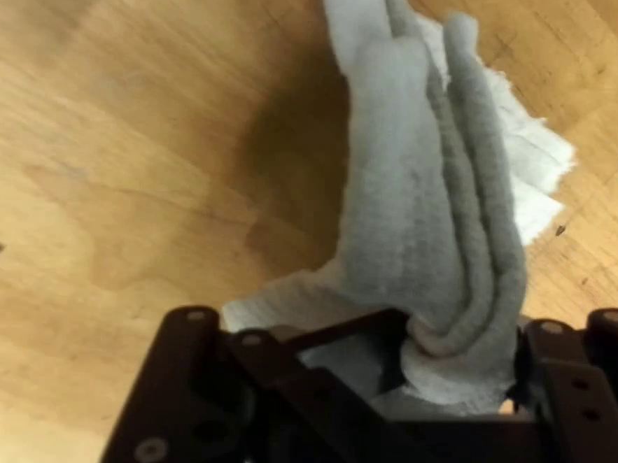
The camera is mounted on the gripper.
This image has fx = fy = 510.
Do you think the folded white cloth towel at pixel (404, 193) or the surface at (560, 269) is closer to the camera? folded white cloth towel at pixel (404, 193)
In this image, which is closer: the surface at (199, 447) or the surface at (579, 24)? surface at (199, 447)
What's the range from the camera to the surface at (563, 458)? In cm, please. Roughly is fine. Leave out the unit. 8
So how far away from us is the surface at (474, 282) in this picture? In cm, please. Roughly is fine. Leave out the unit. 14
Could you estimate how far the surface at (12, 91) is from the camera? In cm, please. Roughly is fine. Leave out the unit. 19
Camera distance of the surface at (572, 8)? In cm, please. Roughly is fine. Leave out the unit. 22
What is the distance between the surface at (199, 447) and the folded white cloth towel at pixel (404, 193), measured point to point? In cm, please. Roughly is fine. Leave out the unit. 8
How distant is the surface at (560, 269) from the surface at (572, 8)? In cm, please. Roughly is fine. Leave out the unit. 14
